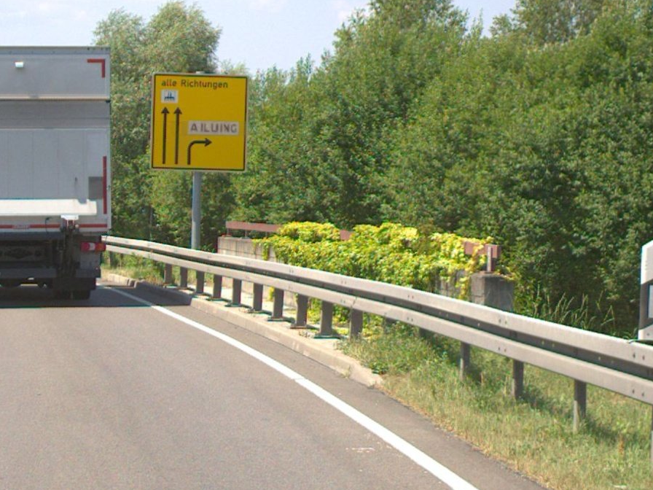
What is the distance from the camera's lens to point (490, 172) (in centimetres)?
5276

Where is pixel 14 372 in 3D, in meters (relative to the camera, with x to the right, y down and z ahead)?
(-2.63, 1.07, 20.99)

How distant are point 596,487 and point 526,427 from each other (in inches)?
122

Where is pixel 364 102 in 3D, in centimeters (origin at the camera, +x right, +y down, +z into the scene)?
(100, -368, 6527)

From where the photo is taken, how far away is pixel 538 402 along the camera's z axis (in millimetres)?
17367

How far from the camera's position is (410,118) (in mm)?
64576

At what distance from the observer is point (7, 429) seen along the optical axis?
15939 millimetres

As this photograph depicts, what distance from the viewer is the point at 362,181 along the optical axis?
6494 cm

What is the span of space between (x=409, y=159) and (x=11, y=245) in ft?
101

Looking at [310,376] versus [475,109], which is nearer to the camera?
[310,376]

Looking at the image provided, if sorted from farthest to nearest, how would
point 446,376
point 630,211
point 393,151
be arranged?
point 393,151 > point 630,211 > point 446,376

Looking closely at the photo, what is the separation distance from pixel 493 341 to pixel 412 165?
43754mm

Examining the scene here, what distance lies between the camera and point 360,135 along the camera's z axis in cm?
6541

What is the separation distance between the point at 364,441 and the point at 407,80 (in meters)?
50.2

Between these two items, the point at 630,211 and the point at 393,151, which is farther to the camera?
the point at 393,151

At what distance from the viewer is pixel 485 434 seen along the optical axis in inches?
630

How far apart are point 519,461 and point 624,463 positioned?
0.79 meters

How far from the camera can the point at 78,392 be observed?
18793 millimetres

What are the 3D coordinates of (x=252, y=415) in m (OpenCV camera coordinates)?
(-0.51, 1.16, 17.20)

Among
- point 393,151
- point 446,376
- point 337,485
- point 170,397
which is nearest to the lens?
point 337,485

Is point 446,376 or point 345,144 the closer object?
point 446,376

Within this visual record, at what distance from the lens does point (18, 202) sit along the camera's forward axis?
33.6 m

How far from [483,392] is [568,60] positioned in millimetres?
33640
